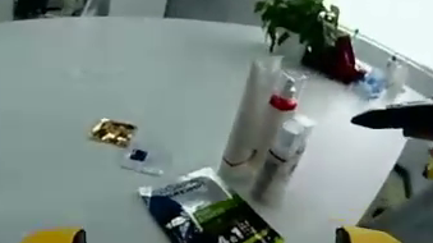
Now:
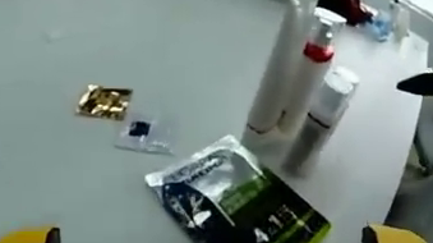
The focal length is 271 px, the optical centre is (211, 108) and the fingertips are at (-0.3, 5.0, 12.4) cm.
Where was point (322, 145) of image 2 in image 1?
[283, 177]
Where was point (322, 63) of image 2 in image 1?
[285, 111]
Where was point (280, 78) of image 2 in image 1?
[249, 123]
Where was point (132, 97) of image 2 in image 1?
[135, 132]
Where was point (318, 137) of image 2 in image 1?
[277, 170]
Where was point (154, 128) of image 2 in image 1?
[151, 156]
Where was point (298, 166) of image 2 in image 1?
[261, 194]
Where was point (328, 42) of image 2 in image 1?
[292, 95]
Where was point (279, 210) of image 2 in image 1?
[241, 224]
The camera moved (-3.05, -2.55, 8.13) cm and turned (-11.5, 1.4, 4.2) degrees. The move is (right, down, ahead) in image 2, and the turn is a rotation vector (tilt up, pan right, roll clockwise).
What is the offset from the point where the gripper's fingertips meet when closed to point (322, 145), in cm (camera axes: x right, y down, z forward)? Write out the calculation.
Match in image 1: (283, 177)
Lens distortion: too large to triangulate
Depth by eye: about 26.5 cm
Right of the camera: about 11.6 cm
Down from the camera: about 3.8 cm
From the fingertips = (right, down, depth) - fingertips = (11.6, 3.8, 26.5) - (-0.3, 5.0, 12.4) = (11.9, -1.2, 14.1) cm
Would the fingertips close on that exact spot? no
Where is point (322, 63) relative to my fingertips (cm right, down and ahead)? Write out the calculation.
Match in image 1: (285, 111)
Lens distortion: too large to triangulate
Depth by eye: about 27.1 cm
Right of the camera: about 11.9 cm
Down from the camera: about -4.8 cm
From the fingertips = (right, down, depth) - fingertips = (11.9, -4.8, 27.1) - (-0.3, 5.0, 12.4) = (12.2, -9.8, 14.7) cm
Would the fingertips close on that exact spot? no
